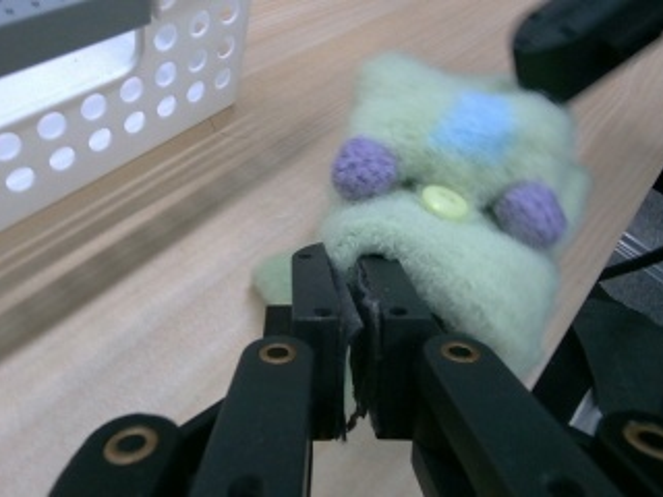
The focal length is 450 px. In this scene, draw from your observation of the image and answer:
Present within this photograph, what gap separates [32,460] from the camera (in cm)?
11.8

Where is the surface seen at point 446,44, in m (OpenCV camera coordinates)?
(0.074, -0.133, 0.296)

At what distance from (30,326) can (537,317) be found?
14.4cm

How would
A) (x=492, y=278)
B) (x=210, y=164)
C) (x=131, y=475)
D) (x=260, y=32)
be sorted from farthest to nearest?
(x=260, y=32) > (x=210, y=164) > (x=492, y=278) > (x=131, y=475)

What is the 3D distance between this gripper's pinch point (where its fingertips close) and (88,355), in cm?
8.7

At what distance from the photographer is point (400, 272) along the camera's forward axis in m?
0.090

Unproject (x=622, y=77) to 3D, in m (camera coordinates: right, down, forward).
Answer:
(0.205, -0.121, 0.328)

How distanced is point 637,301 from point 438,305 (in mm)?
1294

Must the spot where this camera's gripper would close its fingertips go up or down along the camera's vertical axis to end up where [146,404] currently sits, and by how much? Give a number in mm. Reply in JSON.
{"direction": "down", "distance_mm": 40}

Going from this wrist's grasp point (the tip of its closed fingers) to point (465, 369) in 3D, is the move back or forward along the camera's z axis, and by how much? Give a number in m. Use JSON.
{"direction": "back", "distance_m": 0.049}

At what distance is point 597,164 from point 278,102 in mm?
183

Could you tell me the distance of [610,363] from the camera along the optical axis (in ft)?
0.939

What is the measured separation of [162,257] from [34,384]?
57mm

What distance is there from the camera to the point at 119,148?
6.52 inches

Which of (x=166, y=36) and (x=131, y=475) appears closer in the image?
(x=131, y=475)

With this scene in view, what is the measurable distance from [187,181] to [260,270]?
51 millimetres

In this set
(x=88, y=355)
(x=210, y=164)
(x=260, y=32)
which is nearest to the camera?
(x=88, y=355)

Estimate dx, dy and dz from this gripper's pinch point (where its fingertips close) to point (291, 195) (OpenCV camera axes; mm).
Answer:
(-20, -30, 79)

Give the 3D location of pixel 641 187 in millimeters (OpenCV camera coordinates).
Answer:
(173, -34, 261)

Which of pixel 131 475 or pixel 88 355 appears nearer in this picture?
pixel 131 475

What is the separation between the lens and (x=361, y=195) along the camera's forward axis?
100 mm

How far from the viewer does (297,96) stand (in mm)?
230

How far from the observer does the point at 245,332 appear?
15.5 centimetres

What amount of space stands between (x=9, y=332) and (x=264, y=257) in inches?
3.43

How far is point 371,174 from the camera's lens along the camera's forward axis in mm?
98

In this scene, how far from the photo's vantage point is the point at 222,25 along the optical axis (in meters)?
0.165
